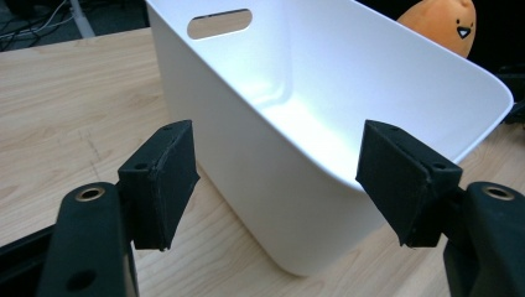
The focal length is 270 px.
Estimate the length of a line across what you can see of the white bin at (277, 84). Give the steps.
True size ≈ 22.6 cm
Edges: (201, 164), (381, 16)
Apparent size = sqrt((381 - 201)^2 + (164 - 16)^2) = 233 px
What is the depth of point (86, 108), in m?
0.320
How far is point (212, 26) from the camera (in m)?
0.501
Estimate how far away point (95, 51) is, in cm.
39.8
